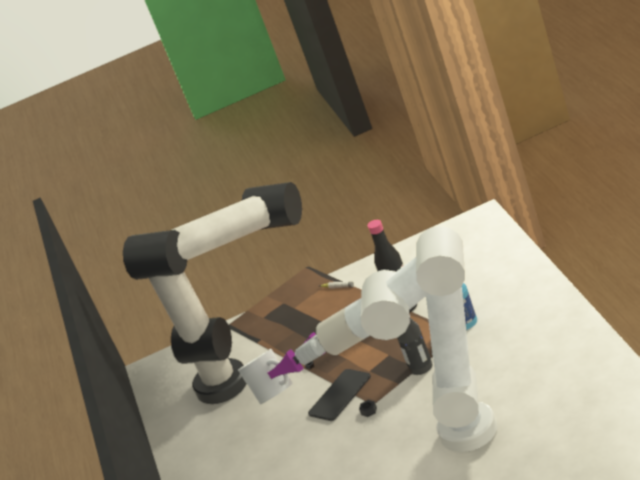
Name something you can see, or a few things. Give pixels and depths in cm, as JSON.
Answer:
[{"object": "mug", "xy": [262, 379], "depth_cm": 279.2}, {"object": "phone", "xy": [339, 395], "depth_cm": 309.3}]

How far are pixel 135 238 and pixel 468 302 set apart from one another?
71.8 cm

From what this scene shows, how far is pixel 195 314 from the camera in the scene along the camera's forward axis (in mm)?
3128

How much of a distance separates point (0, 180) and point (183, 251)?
153.76 inches

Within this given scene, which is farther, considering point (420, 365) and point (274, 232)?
point (274, 232)

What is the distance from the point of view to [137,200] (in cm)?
615.1

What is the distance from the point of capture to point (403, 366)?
3118mm

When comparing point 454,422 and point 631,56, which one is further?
point 631,56

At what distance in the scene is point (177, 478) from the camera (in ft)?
10.02

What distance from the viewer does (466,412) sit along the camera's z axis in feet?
9.14

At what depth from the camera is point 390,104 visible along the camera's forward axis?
6.13 meters

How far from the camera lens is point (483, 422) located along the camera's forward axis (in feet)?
9.30

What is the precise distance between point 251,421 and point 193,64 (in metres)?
3.58

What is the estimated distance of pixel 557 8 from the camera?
6.36m

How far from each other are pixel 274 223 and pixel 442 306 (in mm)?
609

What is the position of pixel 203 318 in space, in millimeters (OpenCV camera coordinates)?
(-250, 168, 3149)

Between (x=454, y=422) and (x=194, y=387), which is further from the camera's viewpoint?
(x=194, y=387)

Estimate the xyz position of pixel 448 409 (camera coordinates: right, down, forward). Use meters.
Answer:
(0.244, 0.322, 2.785)
